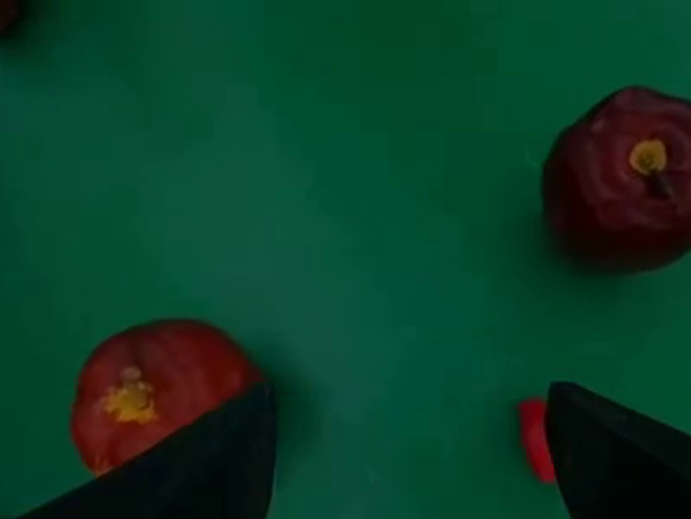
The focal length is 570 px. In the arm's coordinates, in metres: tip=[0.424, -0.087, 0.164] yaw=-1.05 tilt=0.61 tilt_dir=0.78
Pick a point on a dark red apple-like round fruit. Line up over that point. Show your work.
Dark red apple-like round fruit: pixel (639, 167)
Where the gripper would land: (449, 427)
Error right in the picture ≈ 0.074 m
Error up in the picture ≈ 0.090 m
Picture right, in the arm's axes = (cos(yaw), sin(yaw)) = (cos(-1.05), sin(-1.05)) = (0.498, -0.867)
Picture up, in the arm's axes = (-sin(yaw), cos(yaw)) = (0.867, 0.498)
Move = error right · picture right + error up · picture up = 0.074 · (0.498, -0.867) + 0.090 · (0.867, 0.498) = (0.115, -0.019) m
New position = tip + move = (0.424, -0.087) + (0.115, -0.019) = (0.539, -0.106) m
Length of the move = √(0.115² + (-0.019)²) = 0.117 m
Already lined up (within 0.02 m)? 0.117 ≥ 0.02, so no
